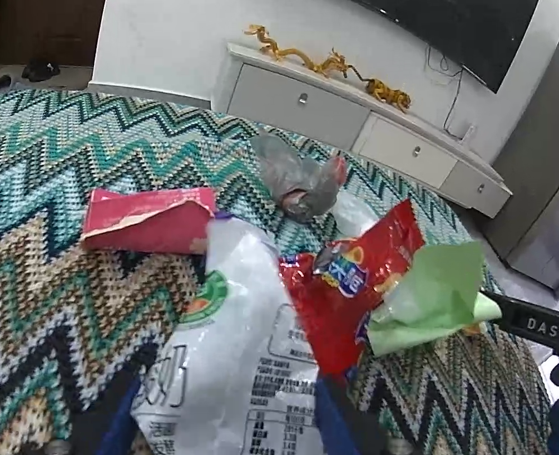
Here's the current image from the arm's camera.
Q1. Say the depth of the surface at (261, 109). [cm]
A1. I'd say 136.5 cm.

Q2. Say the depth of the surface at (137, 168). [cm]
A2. I'd say 23.7 cm.

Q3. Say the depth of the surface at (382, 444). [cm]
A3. I'd say 7.2 cm.

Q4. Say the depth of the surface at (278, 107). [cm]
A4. I'd say 137.4 cm.

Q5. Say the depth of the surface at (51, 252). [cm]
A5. I'd say 15.2 cm.

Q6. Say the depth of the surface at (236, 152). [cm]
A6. I'd say 30.5 cm.

